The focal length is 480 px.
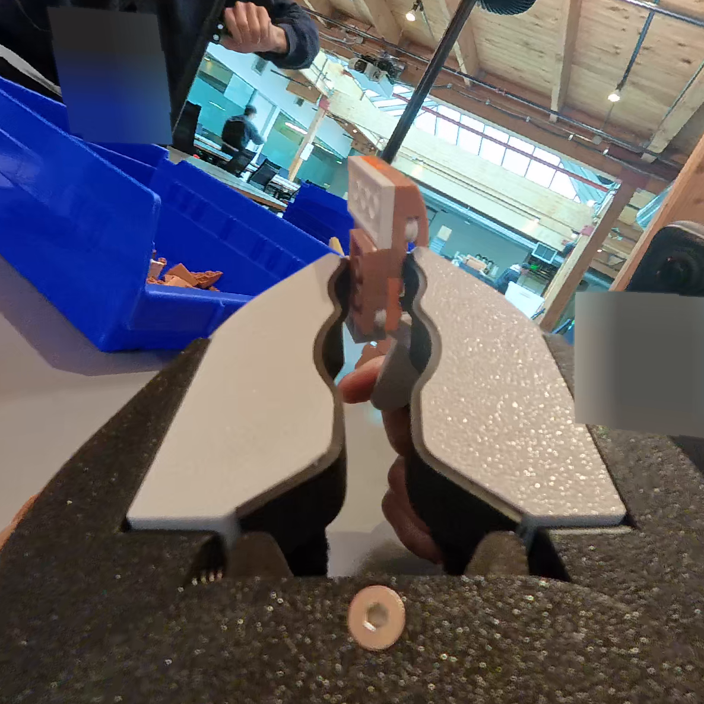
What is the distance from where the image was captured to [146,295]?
275mm

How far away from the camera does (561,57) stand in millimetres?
4052

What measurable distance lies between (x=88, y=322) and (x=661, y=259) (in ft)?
1.039

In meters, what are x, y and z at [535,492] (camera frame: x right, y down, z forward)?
(0.026, 0.018, 0.068)

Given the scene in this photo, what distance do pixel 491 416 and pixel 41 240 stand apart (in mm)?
339

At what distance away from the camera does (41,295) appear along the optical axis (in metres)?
0.326

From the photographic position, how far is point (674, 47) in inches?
138.35

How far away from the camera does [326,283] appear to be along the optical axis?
110 mm

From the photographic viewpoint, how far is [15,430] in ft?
0.706

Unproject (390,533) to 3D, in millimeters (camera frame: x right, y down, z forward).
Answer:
(23, 95, 278)

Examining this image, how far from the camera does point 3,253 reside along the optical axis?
34.4 centimetres

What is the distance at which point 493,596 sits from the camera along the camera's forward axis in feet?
0.179

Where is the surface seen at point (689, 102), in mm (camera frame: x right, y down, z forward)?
(2965, -2211, 3731)

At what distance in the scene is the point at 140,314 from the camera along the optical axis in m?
0.281

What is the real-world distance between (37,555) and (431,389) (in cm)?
5.9
